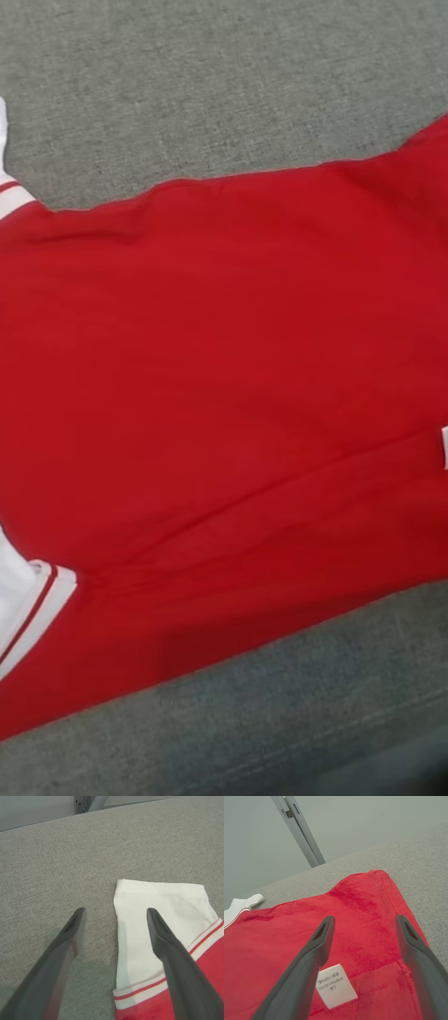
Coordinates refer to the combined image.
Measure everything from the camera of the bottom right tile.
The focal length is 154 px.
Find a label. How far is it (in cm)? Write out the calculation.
Pixel: (335, 986)
Edges: (318, 993), (348, 979)
Size in the image = √((348 - 318)² + (993 - 979)²) = 33 px
Actual size ≈ 2.6 cm
Depth = focal length × actual size / size in the image = 154 × 2.6 / 33 = 12.1 cm
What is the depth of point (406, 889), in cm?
21.7
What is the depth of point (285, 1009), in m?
0.05
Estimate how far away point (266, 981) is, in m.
0.17
